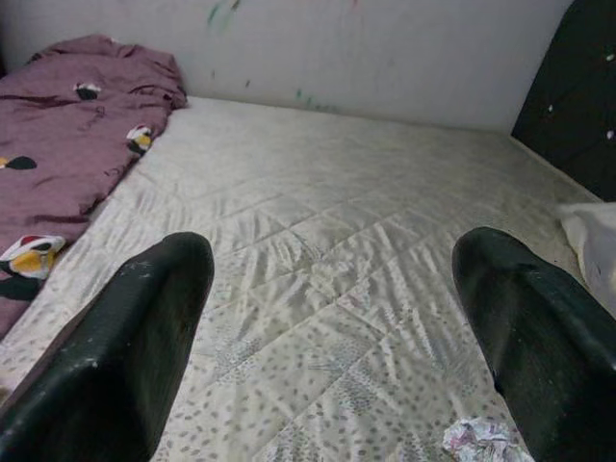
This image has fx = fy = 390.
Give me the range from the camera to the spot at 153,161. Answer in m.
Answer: 0.890 m
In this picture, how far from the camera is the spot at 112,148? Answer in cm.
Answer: 86.1 cm
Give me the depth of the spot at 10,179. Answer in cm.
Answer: 71.1 cm
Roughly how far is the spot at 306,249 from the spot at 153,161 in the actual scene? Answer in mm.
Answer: 444 mm
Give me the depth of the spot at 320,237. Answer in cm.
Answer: 73.6 cm
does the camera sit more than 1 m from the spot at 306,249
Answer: no
